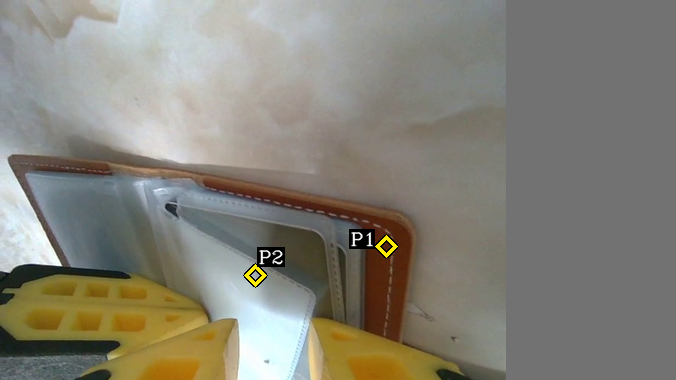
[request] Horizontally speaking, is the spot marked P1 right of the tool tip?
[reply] Yes.
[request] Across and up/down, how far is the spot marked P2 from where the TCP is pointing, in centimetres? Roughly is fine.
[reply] Move the gripper 1cm to the left and 1cm up.
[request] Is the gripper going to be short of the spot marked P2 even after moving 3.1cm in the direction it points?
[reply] No.
